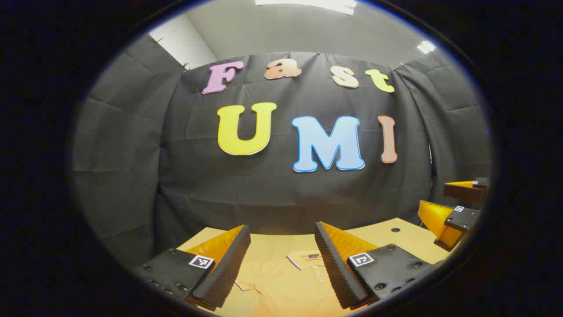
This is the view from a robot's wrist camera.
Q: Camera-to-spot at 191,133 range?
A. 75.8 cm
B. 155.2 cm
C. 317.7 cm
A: A.
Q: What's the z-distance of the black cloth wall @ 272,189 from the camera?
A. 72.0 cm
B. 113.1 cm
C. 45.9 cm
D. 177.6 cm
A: A.
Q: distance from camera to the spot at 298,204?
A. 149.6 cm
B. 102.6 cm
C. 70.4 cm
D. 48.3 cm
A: C.
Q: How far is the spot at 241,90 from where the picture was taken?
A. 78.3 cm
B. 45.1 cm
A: A.
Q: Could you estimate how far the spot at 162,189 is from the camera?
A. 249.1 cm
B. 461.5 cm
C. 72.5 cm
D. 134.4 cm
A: C.
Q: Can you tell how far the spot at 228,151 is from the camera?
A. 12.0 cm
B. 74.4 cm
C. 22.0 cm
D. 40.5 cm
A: B.
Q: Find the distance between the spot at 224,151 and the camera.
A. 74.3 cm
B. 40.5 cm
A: A.
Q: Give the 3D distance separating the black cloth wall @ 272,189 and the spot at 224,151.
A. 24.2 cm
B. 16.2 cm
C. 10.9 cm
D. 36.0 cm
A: D.
